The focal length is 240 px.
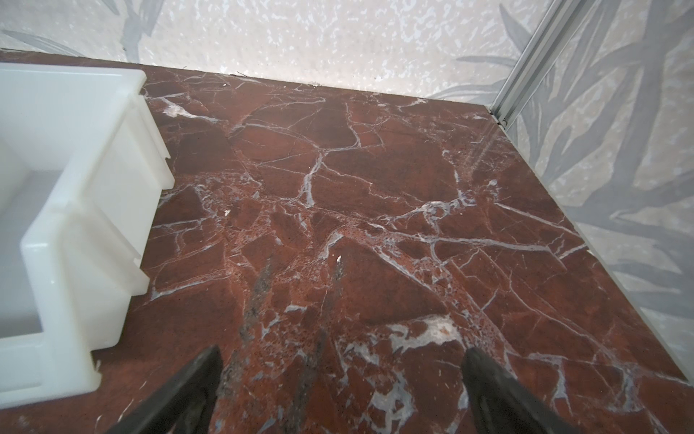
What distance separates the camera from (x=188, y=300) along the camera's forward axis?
0.162 metres

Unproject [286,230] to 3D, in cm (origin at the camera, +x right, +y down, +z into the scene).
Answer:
(-4.4, 1.0, 20.6)

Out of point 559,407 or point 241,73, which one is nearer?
point 559,407

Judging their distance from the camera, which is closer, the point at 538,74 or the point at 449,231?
the point at 449,231

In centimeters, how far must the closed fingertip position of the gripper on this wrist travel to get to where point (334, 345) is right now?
6.9

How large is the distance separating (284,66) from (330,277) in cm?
34.6

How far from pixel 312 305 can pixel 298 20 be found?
37.0 centimetres

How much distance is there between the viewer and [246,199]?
219mm

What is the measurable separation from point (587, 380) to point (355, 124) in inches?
11.87

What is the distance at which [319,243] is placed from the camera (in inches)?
7.96

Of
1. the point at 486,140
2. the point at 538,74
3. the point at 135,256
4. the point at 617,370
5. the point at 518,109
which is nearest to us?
the point at 135,256

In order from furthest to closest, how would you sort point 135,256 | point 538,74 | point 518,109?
1. point 518,109
2. point 538,74
3. point 135,256

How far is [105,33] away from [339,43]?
0.336m

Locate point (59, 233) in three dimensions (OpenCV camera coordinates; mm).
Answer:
(-111, 6, 97)

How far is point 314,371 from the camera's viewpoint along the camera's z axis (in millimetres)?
148

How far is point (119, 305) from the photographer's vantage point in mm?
138

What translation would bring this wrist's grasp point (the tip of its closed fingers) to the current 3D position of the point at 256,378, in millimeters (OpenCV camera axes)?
(-47, 37, 48)

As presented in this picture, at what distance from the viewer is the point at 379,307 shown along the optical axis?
17.7cm

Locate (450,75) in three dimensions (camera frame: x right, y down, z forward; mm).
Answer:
(186, -222, 408)

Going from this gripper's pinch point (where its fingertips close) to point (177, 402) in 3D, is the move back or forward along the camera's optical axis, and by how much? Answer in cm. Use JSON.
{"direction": "back", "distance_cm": 2.5}

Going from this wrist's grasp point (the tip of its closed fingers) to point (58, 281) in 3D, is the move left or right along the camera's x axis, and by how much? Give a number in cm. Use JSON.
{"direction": "left", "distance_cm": 10.9}

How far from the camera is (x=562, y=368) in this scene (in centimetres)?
16.7

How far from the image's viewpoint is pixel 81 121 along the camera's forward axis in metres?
0.183

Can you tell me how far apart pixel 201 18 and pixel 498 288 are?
1.556 ft

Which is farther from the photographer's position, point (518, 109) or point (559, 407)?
point (518, 109)

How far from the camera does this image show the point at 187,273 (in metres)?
0.173

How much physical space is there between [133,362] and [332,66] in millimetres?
410
